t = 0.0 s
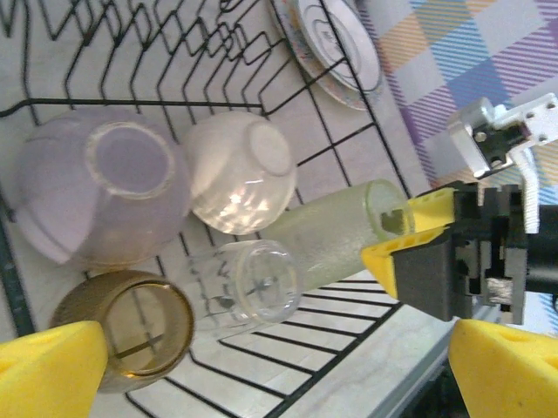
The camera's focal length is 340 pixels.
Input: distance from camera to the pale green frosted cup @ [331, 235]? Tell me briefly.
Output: Roughly 271mm from the viewpoint.
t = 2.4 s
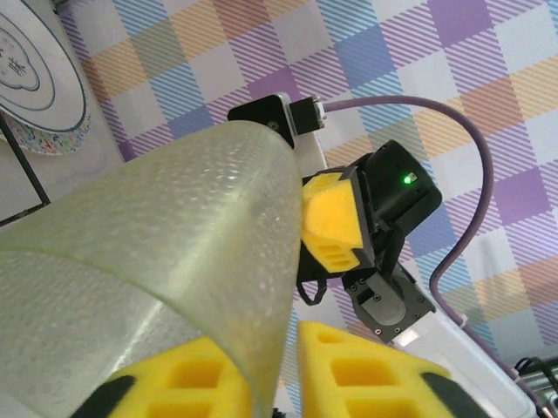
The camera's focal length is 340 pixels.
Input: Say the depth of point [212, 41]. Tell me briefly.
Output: It's 648mm away.
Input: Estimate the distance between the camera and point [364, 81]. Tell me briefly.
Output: 632mm, roughly.
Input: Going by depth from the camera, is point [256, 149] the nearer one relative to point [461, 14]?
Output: Yes.
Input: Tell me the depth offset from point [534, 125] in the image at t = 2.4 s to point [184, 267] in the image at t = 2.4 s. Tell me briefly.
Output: -551mm, approximately.
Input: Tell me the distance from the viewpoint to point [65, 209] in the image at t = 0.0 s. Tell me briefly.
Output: That's 184mm.
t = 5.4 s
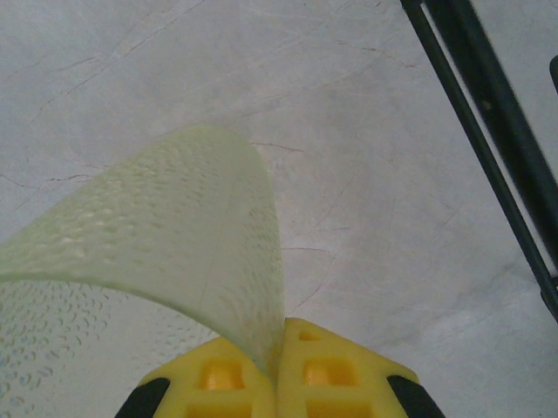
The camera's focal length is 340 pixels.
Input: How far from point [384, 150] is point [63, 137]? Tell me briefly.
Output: roughly 176mm
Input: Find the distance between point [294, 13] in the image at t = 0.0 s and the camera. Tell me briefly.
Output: That's 520mm.
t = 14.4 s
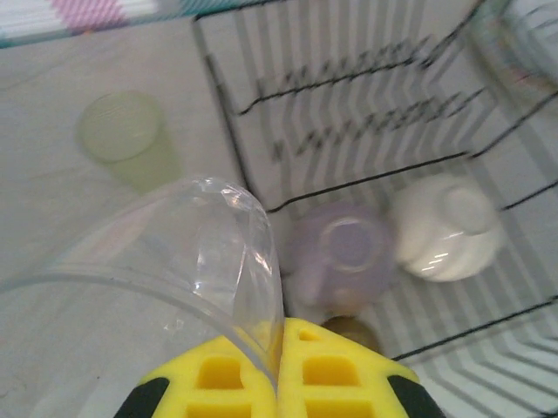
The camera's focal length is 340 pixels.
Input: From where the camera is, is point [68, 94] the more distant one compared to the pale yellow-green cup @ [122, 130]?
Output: Yes.
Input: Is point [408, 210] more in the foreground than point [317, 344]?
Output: No.
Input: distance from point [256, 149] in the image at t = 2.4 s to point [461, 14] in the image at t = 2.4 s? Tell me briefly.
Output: Roughly 664mm in a straight line.
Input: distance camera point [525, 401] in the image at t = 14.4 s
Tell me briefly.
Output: Looks like 338mm.
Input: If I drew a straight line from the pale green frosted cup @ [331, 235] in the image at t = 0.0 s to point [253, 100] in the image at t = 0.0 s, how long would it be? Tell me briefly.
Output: The distance is about 227mm.
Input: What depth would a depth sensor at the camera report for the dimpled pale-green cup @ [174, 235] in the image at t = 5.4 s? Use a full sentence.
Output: The camera is 72mm from the dimpled pale-green cup @ [174, 235] in the image at t = 5.4 s.
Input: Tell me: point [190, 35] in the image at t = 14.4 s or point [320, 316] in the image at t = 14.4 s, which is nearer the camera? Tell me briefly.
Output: Should be point [320, 316] in the image at t = 14.4 s.
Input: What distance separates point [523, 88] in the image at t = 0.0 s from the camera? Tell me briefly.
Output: It's about 614mm away.
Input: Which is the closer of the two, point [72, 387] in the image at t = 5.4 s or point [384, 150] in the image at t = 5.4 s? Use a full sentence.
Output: Point [72, 387] in the image at t = 5.4 s is nearer the lens.
